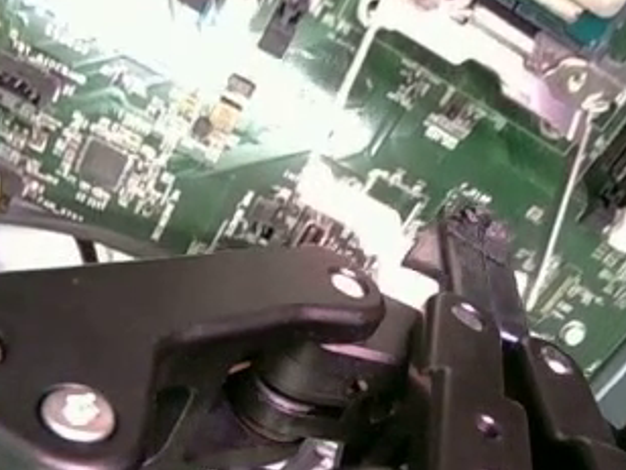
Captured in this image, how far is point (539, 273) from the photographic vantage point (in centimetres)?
23.7

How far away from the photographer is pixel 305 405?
111mm

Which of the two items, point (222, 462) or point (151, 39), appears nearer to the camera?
point (222, 462)

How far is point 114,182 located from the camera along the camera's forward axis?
0.23 metres

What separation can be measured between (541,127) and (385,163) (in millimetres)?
44

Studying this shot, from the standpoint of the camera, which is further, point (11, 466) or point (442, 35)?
point (442, 35)

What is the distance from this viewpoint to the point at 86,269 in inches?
3.70

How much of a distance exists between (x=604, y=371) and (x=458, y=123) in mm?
96

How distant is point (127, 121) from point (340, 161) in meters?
0.06

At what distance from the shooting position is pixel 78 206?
238 millimetres

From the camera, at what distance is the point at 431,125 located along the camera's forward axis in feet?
0.72

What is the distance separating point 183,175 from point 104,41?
0.131 ft

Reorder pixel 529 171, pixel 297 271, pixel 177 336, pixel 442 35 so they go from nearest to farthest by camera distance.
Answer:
pixel 177 336
pixel 297 271
pixel 442 35
pixel 529 171

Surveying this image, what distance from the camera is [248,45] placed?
0.21 metres

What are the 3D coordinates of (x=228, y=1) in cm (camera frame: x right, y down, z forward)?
(-1.9, -5.3, 19.2)

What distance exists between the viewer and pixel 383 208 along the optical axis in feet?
0.76

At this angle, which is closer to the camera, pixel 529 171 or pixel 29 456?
pixel 29 456

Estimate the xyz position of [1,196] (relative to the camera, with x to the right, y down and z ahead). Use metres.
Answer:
(-0.081, -0.010, 0.220)

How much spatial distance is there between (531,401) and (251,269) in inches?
1.73

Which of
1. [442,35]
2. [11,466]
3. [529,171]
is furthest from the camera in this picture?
[529,171]

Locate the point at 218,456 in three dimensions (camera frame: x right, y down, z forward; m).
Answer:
(-0.012, 0.029, 0.104)

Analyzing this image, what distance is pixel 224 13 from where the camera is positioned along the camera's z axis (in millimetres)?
193

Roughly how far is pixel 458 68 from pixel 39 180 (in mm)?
120
